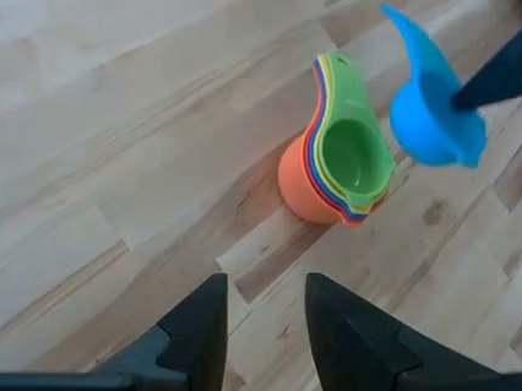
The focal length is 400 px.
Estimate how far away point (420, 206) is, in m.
0.407
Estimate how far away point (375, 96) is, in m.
0.417
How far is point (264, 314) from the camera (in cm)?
31.9
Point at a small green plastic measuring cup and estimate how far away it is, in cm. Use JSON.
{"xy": [357, 161], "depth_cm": 32.7}
